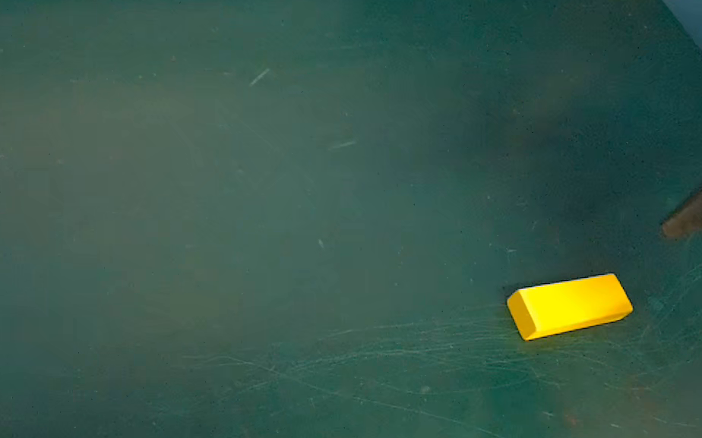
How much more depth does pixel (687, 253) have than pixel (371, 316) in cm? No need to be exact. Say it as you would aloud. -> Twelve centimetres.
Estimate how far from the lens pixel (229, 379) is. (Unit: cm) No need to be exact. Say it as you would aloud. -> Twenty-four centimetres.
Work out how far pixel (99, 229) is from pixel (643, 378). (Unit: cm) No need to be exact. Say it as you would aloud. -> Thirty-four centimetres.
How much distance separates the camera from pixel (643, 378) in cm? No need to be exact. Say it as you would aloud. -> Thirty-three centimetres.
